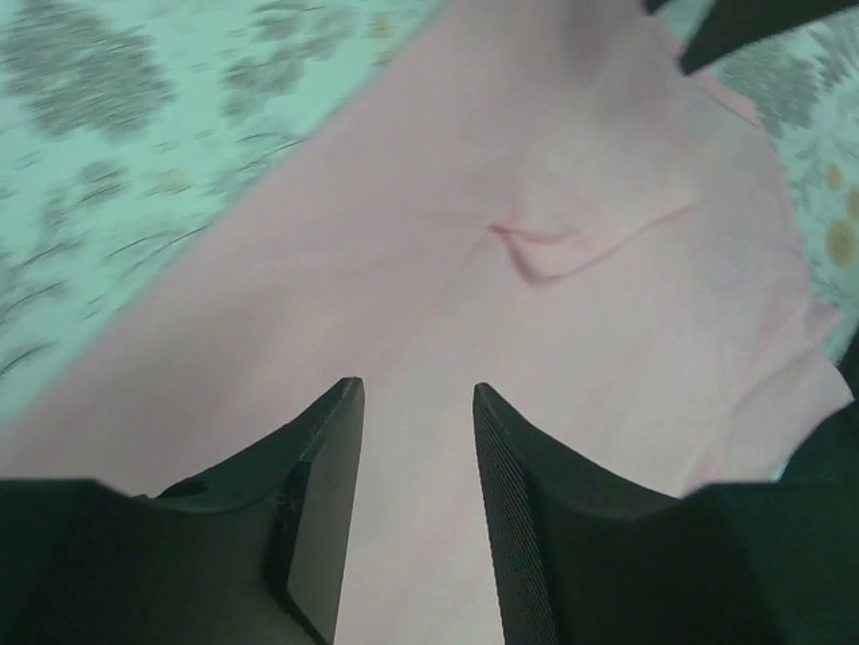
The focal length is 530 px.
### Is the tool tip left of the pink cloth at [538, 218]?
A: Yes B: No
A: Yes

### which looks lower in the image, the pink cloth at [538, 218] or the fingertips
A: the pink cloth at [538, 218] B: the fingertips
B: the fingertips

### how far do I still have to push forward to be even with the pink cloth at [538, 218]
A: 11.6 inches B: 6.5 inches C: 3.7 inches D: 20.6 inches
B: 6.5 inches

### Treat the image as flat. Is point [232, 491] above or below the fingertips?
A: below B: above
A: below

